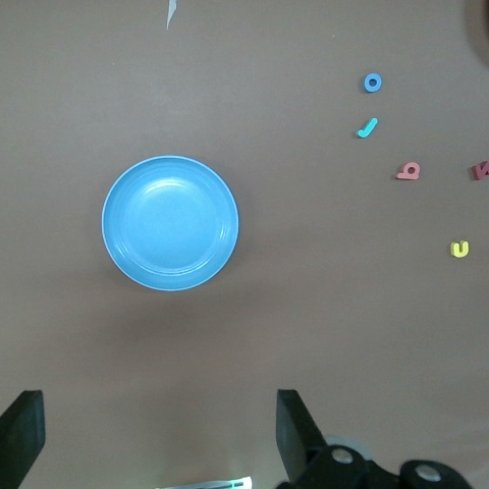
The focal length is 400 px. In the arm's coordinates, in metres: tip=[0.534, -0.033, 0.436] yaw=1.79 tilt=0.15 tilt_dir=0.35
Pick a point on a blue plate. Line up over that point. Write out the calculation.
Blue plate: at (170, 211)
Where the gripper would land: (173, 223)
Offset right in the picture: about -0.004 m
Offset up in the picture: about 0.017 m
Picture right, in the arm's axes = (cos(yaw), sin(yaw)) = (cos(1.79), sin(1.79)) = (-0.217, 0.976)
Picture up, in the arm's axes = (-sin(yaw), cos(yaw)) = (-0.976, -0.217)
Move = offset right * picture right + offset up * picture up = -0.004 * (-0.217, 0.976) + 0.017 * (-0.976, -0.217) = (-0.016, -0.008) m
Goal = tip + move = (0.534, -0.033) + (-0.016, -0.008) = (0.518, -0.041) m
Length of the move = sqrt((-0.016)^2 + (-0.008)^2) = 0.018 m
Already lined up (within 0.02 m)? 0.018 < 0.02, so yes
